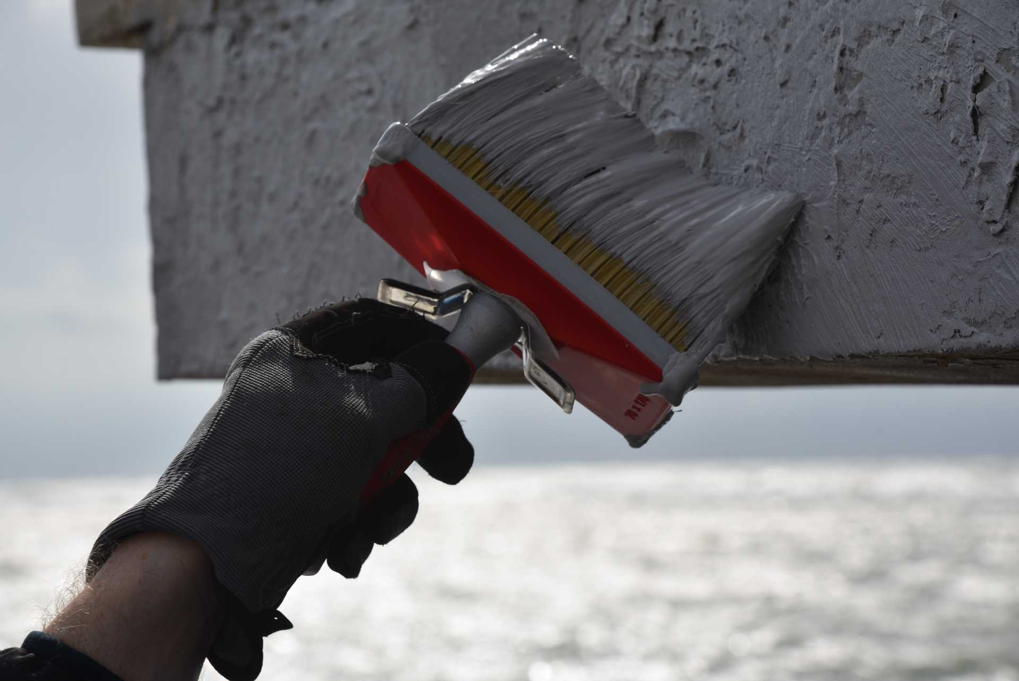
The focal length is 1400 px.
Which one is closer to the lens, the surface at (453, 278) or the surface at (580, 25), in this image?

surface at (453, 278)

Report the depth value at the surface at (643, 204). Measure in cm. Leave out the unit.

56.4

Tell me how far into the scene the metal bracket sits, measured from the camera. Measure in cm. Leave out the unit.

56.4

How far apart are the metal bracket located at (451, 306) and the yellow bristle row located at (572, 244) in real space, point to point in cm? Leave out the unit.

5.5

